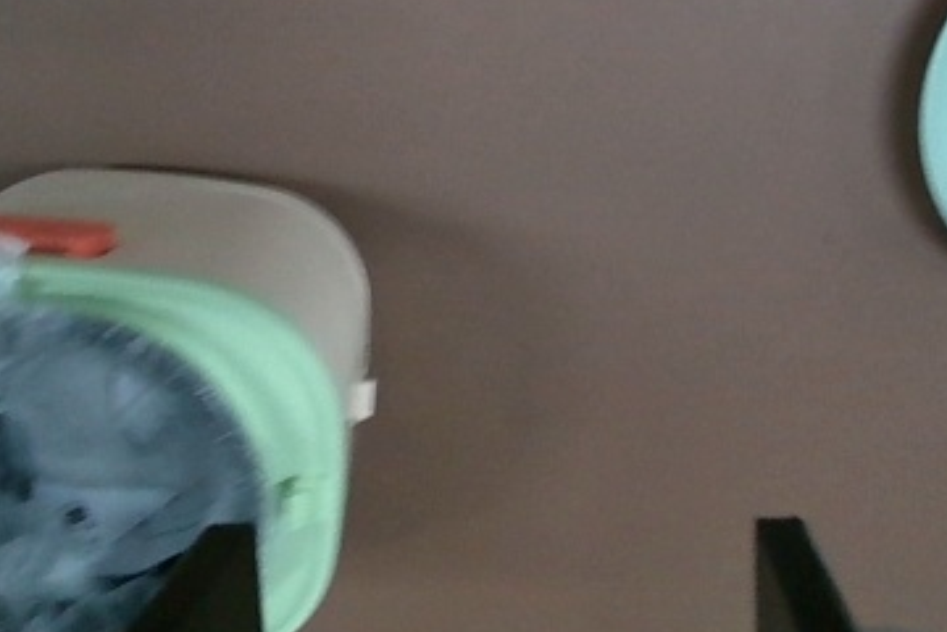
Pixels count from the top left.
[request] how far do the fingers have to go forward to get to the orange handle near (61, 238)
Measure in metres.
[reply] Around 0.18 m to go.
[request] I'm trying to aim at the orange handle near (61, 238) — tell me the sideways and up/down shift. Measure in metres.
[reply] Slide 0.16 m to the left and 0.01 m up.
